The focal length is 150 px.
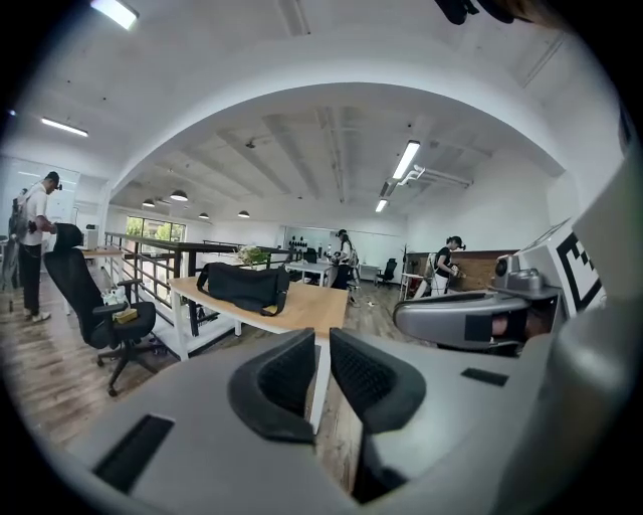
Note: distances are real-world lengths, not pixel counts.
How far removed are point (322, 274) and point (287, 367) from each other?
8.607ft

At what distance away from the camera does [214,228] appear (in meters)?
5.77

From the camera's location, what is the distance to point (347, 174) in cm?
409.0

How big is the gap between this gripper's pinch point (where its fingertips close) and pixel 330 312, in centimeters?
70.0

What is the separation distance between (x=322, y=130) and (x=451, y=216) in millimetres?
3348

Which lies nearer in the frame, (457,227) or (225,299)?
(225,299)

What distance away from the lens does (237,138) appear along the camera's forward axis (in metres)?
2.87

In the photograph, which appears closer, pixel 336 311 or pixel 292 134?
pixel 336 311

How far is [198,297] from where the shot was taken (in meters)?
0.70

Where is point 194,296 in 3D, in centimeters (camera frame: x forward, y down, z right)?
(70.6, 23.0, -73.2)

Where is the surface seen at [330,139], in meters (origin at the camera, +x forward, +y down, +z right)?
(2.583, -2.333, 0.163)

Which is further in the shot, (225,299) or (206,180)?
(206,180)

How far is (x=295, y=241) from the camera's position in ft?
19.17

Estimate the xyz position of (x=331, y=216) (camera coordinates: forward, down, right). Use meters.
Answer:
(5.858, -1.559, 0.362)

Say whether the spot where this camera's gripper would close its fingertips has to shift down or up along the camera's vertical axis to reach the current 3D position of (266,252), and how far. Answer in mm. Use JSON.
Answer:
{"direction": "up", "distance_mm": 78}

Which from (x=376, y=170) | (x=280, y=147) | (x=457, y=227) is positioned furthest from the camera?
(x=376, y=170)

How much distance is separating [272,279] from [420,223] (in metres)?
5.00

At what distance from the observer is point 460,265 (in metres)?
2.51

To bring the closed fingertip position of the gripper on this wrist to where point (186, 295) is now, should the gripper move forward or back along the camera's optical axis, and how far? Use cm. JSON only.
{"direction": "forward", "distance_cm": 61.8}

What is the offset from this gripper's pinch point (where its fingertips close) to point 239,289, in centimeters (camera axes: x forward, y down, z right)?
(60.4, 11.6, -43.0)

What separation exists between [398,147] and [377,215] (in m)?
3.18

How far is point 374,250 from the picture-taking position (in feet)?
18.26

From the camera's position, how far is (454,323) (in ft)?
0.26

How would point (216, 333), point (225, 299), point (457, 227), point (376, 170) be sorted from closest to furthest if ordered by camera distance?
point (225, 299) → point (216, 333) → point (457, 227) → point (376, 170)

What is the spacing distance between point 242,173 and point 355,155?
3.87 metres

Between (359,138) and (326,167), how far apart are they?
1546 mm

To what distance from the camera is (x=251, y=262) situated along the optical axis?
1.04m
